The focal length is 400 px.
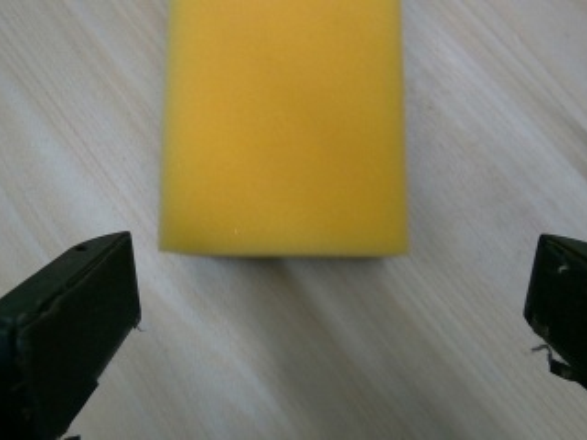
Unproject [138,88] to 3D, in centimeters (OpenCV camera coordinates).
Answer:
(-6.0, -5.1, 15.4)

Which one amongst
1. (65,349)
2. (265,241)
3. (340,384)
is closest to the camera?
(65,349)

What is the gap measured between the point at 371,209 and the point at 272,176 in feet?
0.10

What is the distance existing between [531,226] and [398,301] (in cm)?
5.3

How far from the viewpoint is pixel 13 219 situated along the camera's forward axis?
0.493 feet

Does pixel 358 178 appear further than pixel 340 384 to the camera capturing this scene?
No

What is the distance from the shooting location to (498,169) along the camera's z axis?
0.14 metres

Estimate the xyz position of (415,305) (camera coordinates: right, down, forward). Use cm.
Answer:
(4.2, 2.9, 13.7)

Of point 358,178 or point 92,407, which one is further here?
point 92,407

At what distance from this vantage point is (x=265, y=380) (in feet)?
0.45

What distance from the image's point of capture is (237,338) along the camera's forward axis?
0.14 meters

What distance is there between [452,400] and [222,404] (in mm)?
78

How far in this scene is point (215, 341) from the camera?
139 mm

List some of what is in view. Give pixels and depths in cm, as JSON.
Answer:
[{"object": "sponge", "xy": [285, 123], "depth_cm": 11.6}]

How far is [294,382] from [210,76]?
10.4 cm

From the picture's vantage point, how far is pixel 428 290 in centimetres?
13.7

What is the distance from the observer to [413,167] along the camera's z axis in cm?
14.4

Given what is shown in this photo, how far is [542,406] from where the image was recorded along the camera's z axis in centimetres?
13.0
